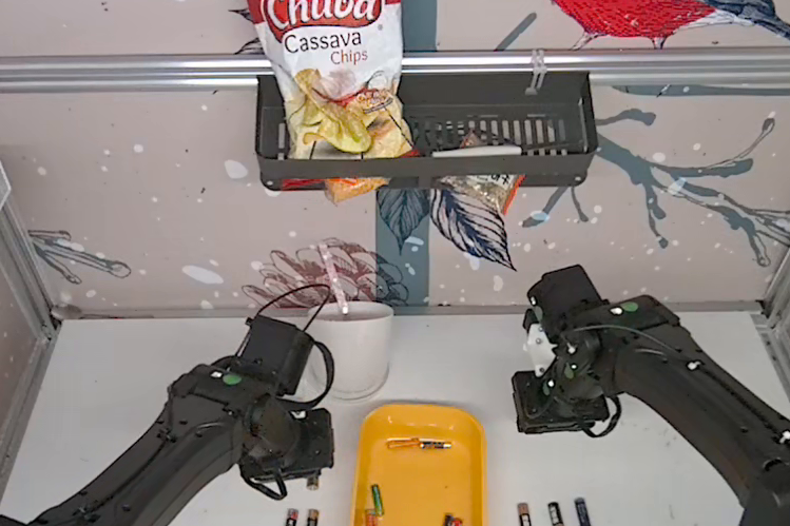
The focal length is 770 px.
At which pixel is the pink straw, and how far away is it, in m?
(336, 292), 1.099 m
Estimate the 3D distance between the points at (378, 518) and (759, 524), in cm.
53.7
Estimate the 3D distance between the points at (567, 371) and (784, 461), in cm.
26.3
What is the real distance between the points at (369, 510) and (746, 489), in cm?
52.1
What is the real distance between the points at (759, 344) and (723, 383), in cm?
68.0
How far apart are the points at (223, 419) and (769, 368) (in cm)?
91.1
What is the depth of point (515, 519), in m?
0.992
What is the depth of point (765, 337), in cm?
122.5
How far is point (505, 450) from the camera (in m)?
1.065
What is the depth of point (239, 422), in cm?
62.9
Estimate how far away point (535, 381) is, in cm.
86.0
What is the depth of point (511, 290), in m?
1.257
